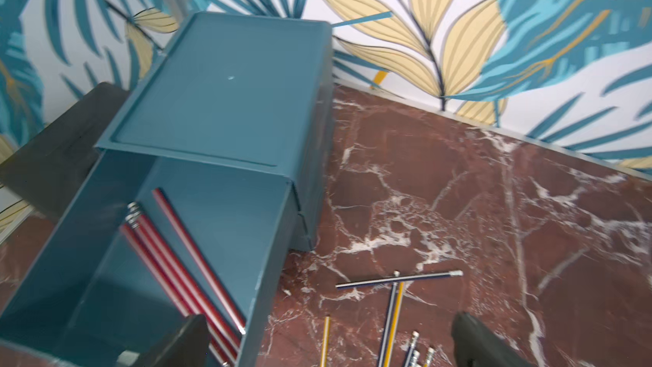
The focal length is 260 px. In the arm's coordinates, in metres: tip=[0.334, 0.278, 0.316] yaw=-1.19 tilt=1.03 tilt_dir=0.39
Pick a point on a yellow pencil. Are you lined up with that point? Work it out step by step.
Yellow pencil: pixel (323, 361)
Going straight down, the gripper lands at: (332, 348)
Gap right in the image ≈ -0.012 m
Gap up in the image ≈ -0.014 m
Image right, in the arm's axes = (cos(yaw), sin(yaw)) = (cos(-1.19), sin(-1.19)) = (0.372, -0.928)
Image up, in the arm's axes = (-sin(yaw), cos(yaw)) = (0.928, 0.372)
Move = gap right × image right + gap up × image up = -0.012 × (0.372, -0.928) + (-0.014) × (0.928, 0.372) = (-0.017, 0.006) m
Target = tip + move = (0.334, 0.278) + (-0.017, 0.006) = (0.317, 0.284) m
Length of the move = √((-0.017)² + 0.006²) = 0.018 m
Lined up (within 0.02 m)? 0.018 < 0.02, so yes
